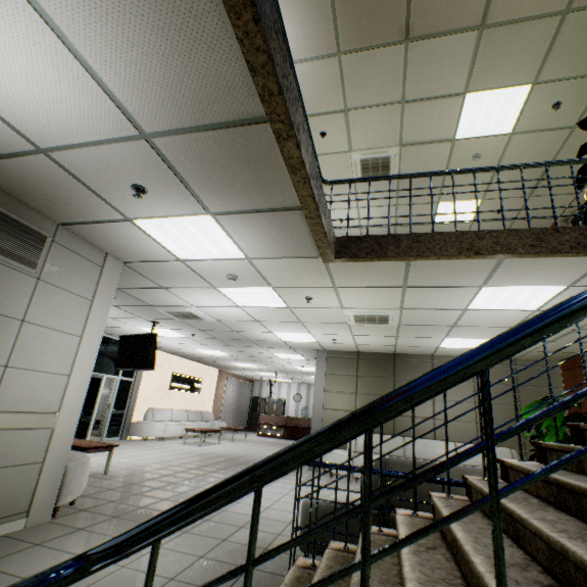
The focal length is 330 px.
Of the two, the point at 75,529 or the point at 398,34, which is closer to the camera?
the point at 75,529

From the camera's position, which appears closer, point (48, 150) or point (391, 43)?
point (48, 150)

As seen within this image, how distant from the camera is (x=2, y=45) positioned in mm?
1971

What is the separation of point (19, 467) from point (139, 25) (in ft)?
13.9

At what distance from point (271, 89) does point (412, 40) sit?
4375mm

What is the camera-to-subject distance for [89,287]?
4329 mm

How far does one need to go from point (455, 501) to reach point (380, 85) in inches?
237

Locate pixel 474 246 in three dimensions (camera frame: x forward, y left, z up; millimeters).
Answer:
(3494, -1943, 498)

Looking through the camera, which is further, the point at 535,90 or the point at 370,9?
the point at 535,90

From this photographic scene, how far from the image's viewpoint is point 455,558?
73.2 inches

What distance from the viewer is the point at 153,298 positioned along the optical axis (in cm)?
641

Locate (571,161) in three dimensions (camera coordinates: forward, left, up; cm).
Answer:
(373, -317, 150)

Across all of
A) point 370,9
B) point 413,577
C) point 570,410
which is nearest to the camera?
point 413,577

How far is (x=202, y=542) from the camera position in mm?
3496

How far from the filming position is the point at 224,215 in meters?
3.41

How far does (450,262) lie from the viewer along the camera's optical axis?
3.85 m

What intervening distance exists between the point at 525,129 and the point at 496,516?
7.48 metres

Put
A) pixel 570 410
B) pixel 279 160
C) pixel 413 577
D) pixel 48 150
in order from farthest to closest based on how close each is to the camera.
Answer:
pixel 570 410, pixel 48 150, pixel 279 160, pixel 413 577

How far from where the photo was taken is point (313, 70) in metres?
5.52

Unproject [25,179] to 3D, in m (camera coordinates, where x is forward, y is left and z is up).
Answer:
(3.17, 2.52, 1.07)

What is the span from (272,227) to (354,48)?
3630 millimetres

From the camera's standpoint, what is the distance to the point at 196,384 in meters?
15.5

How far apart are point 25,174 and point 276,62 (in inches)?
106
